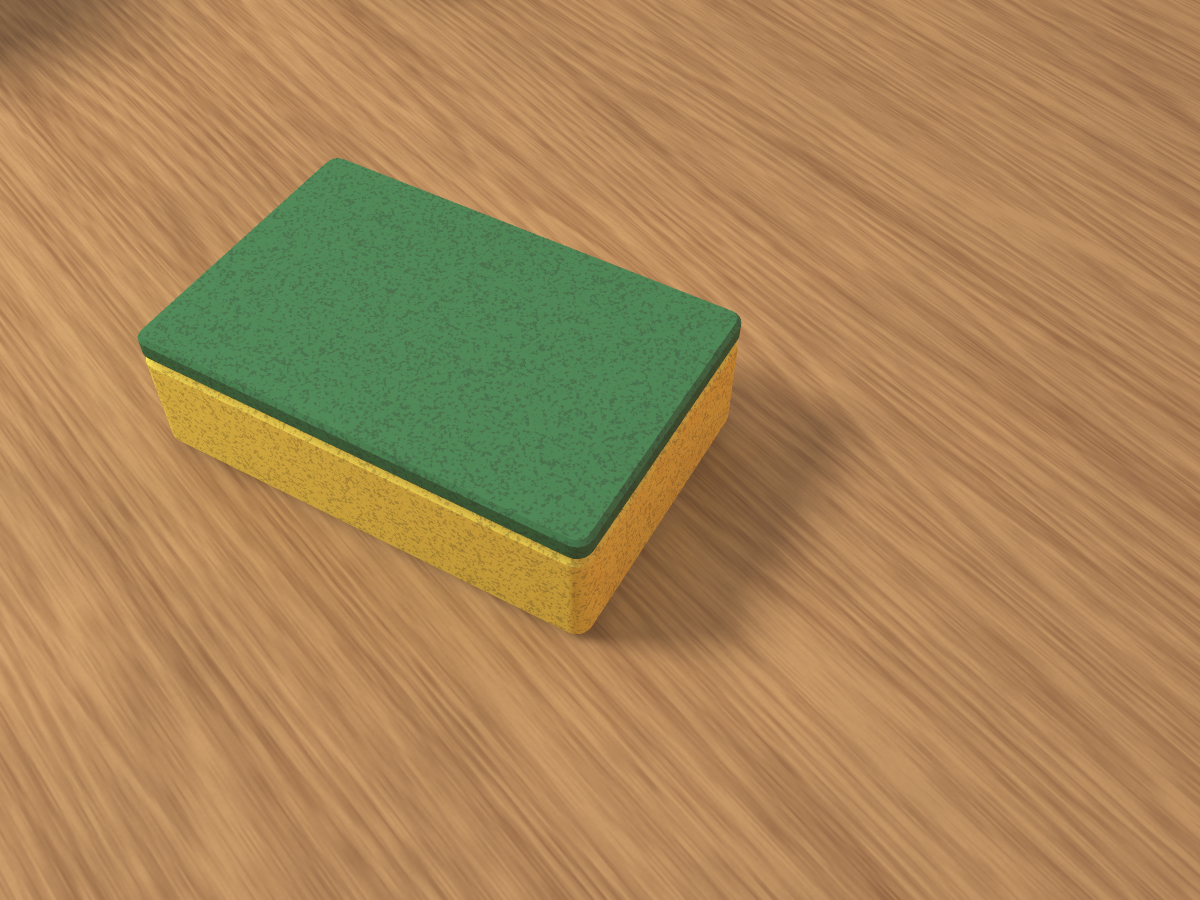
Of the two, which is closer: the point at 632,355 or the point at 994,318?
the point at 632,355

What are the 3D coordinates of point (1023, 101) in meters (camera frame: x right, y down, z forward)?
(0.132, -0.108, 0.400)

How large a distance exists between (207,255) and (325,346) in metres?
0.089

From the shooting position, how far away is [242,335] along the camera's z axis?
0.923ft

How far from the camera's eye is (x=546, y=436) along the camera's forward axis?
0.868 feet

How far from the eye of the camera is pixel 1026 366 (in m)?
0.328

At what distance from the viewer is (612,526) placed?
0.260 meters

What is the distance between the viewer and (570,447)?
263 mm

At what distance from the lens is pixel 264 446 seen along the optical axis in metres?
0.285

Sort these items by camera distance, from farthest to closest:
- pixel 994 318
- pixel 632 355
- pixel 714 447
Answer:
pixel 994 318, pixel 714 447, pixel 632 355

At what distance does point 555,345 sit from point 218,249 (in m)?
0.121

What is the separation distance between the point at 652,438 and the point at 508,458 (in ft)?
0.098

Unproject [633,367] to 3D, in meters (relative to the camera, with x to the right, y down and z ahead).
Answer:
(0.007, -0.018, 0.277)

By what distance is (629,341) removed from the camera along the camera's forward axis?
0.282m

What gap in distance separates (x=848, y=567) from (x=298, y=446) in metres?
0.124

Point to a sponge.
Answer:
(449, 385)

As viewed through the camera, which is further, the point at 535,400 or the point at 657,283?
the point at 657,283

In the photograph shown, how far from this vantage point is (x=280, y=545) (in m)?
0.289
